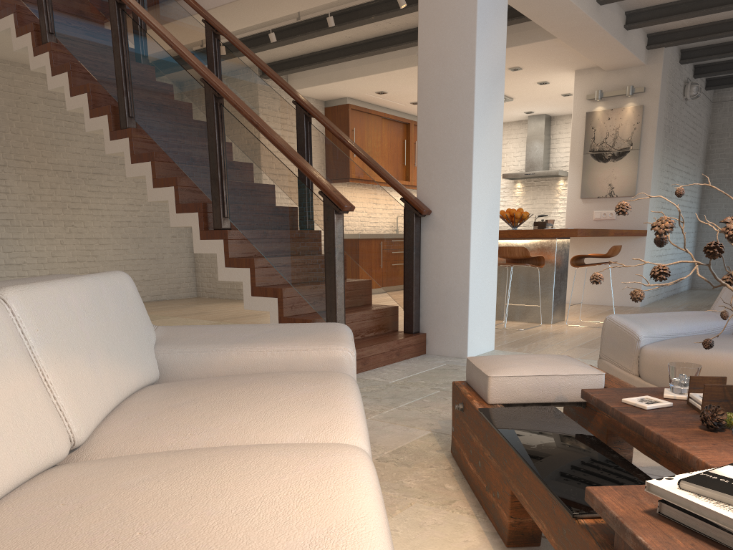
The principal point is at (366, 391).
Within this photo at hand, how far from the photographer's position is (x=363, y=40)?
23.3 ft

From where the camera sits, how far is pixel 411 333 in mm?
4640

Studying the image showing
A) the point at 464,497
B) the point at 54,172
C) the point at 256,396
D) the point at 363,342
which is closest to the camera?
the point at 256,396

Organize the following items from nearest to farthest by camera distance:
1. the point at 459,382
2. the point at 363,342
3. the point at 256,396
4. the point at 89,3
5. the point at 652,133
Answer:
the point at 256,396 < the point at 459,382 < the point at 363,342 < the point at 89,3 < the point at 652,133

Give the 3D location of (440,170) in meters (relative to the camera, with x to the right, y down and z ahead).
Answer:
(0.52, -1.54, 4.35)

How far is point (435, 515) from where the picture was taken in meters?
1.97

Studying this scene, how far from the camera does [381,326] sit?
15.2 ft

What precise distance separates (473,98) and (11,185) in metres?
5.85

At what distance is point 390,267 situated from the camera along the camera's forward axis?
4682 mm

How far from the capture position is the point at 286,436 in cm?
147

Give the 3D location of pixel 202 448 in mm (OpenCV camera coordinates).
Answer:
(-360, 125, 1368)

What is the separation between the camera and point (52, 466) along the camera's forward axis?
1.33 metres

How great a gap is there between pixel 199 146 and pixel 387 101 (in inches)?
222

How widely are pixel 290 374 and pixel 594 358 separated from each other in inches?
123

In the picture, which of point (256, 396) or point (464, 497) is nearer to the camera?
point (256, 396)

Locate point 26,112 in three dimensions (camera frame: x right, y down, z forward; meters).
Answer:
(-4.00, -3.28, 7.34)

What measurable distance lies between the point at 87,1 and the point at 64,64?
1.74ft

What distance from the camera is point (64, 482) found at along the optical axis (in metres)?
1.17

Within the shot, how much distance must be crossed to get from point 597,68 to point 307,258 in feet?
18.2

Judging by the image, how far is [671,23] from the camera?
663 centimetres

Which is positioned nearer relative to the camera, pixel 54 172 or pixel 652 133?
pixel 652 133

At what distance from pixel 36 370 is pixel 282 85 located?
4242 millimetres
